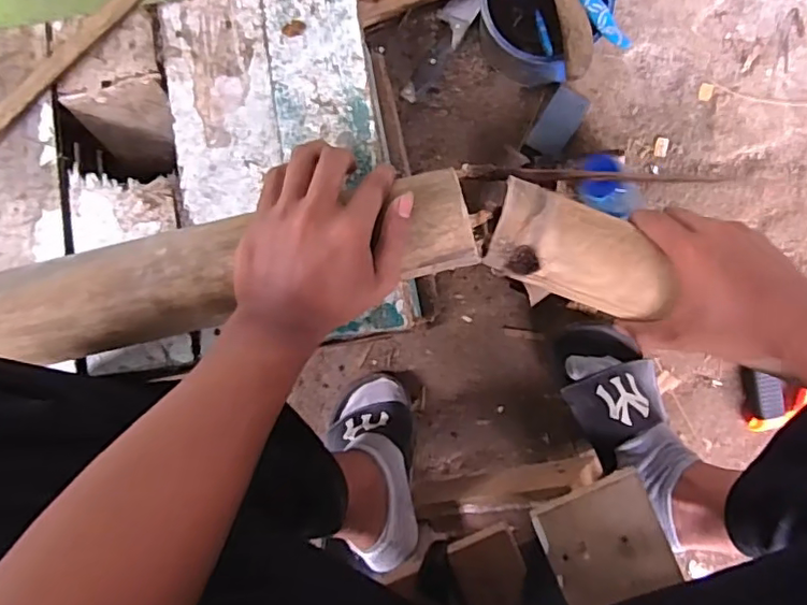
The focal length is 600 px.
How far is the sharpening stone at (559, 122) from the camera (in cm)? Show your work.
Opposite edges: (577, 91), (537, 156)
True size ≈ 10.0 cm
Size in pixels = √((577 − 537)² + (156 − 91)²) = 76 px
Distance from the camera = focal length × true size / size in pixels = 600 × 10.0 / 76 = 78.9 cm
